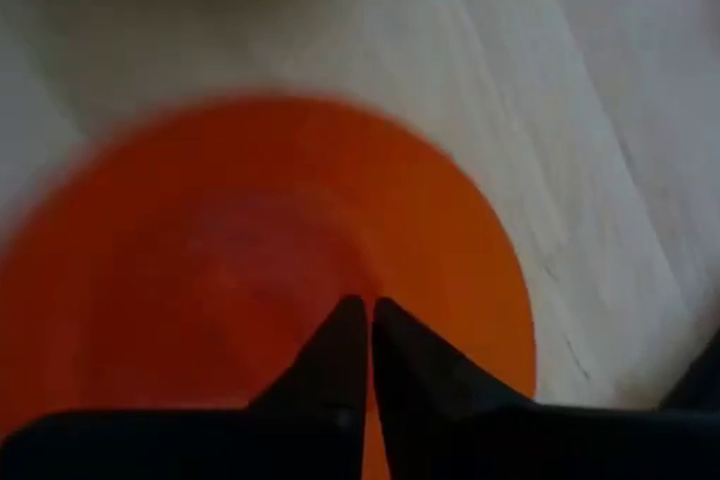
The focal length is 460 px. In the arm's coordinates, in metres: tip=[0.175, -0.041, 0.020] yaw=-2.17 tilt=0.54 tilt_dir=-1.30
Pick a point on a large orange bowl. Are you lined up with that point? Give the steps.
Large orange bowl: at (267, 204)
Spot straight below the gripper: (318, 303)
Gap right in the picture ≈ -0.016 m
Gap up in the picture ≈ 0.029 m
Picture right, in the arm's axes = (cos(yaw), sin(yaw)) = (cos(-2.17), sin(-2.17)) = (-0.564, -0.826)
Picture up, in the arm's axes = (-sin(yaw), cos(yaw)) = (0.826, -0.564)
Move = gap right * picture right + gap up * picture up = -0.016 * (-0.564, -0.826) + 0.029 * (0.826, -0.564) = (0.033, -0.003) m
Goal = tip + move = (0.175, -0.041) + (0.033, -0.003) = (0.208, -0.044) m
Distance to move = sqrt(0.033^2 + (-0.003)^2) = 0.033 m
Lined up (within 0.02 m)? 0.033 >= 0.02, so no
